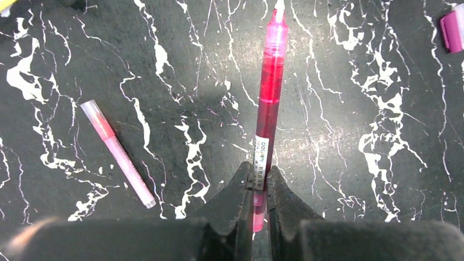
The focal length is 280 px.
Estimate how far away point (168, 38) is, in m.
0.26
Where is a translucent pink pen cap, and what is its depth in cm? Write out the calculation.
Position in the image: (90, 107)
Edge pixels: (86, 101), (108, 137)
Size in pixels = √((108 − 86)² + (137 − 101)²) = 42 px
Physical size ≈ 3.8 cm
Depth = focal length × physical size ÷ size in pixels = 280 × 3.8 ÷ 42 = 25.3 cm
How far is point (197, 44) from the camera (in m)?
0.27
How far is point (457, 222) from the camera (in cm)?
34.2
